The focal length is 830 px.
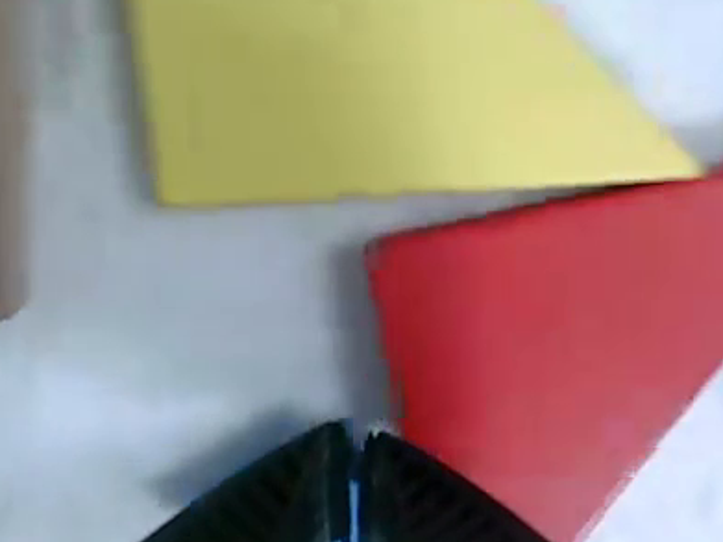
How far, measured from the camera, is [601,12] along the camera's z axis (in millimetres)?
106

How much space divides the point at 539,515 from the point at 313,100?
7.2 centimetres

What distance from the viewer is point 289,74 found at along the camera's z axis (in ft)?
0.35

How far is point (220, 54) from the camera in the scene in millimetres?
107

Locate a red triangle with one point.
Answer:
[607,346]

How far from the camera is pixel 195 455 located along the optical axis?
0.13 m

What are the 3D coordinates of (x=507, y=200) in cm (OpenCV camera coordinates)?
(2.0, -1.0, 11.6)

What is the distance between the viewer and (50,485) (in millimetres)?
132

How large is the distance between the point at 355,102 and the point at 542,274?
35mm

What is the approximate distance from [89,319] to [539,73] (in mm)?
71

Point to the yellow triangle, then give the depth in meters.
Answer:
(368,45), 0.107 meters

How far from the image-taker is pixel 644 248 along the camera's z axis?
0.374 feet

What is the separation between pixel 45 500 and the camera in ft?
0.44

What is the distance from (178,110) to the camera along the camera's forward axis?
109mm

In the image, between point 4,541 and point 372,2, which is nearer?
point 372,2

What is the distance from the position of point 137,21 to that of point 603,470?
0.09 m

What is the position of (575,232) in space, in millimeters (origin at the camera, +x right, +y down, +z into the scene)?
(29, -5, 114)
